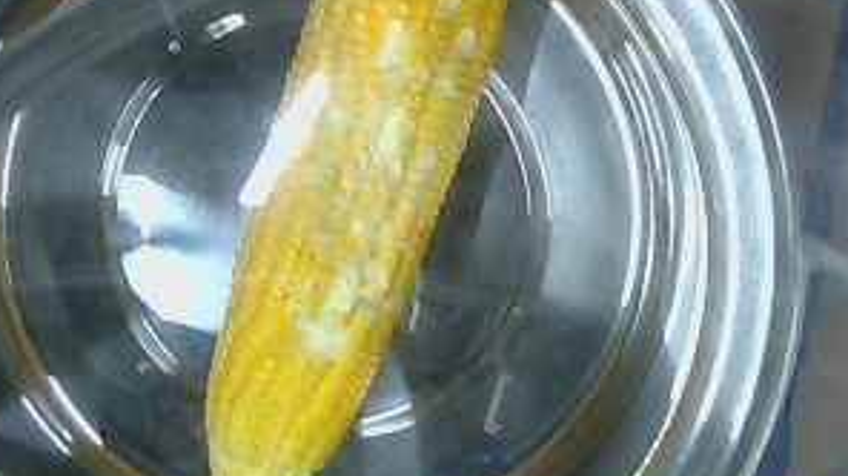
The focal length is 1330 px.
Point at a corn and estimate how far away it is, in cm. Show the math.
Position in the image: (399, 35)
Opposite edges: (248, 210), (417, 271)
Span in pixels = √((417 − 248)² + (271 − 210)²) = 180 px
Physical span ≈ 4.8 cm
Depth = focal length × physical span / span in pixels = 1330 × 4.8 / 180 = 35.5 cm
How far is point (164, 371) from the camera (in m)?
0.363
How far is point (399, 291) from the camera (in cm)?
36.0
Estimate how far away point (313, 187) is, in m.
0.346
